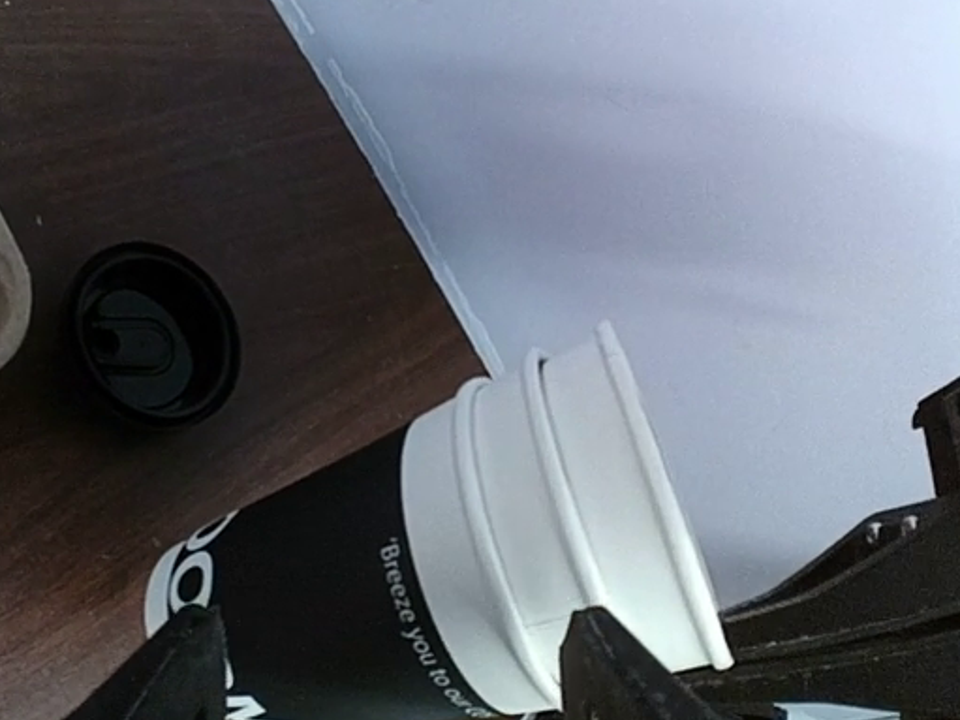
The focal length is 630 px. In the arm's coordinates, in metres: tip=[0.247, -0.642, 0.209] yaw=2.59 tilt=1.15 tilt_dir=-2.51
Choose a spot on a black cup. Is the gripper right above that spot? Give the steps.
Black cup: pixel (316, 615)
Where the gripper would land: (90, 639)
Gap right in the image ≈ 0.010 m
Gap up in the image ≈ 0.009 m
Image right, in the arm's axes = (cos(yaw), sin(yaw)) = (cos(2.59), sin(2.59)) = (-0.852, 0.524)
Image up, in the arm's axes = (-sin(yaw), cos(yaw)) = (-0.524, -0.852)
Move = gap right × image right + gap up × image up = 0.010 × (-0.852, 0.524) + 0.009 × (-0.524, -0.852) = (-0.013, -0.002) m
New position = tip + move = (0.247, -0.642) + (-0.013, -0.002) = (0.234, -0.644) m
Length of the move = √((-0.013)² + (-0.002)²) = 0.013 m
Lined up (within 0.02 m)? 0.013 < 0.02, so yes
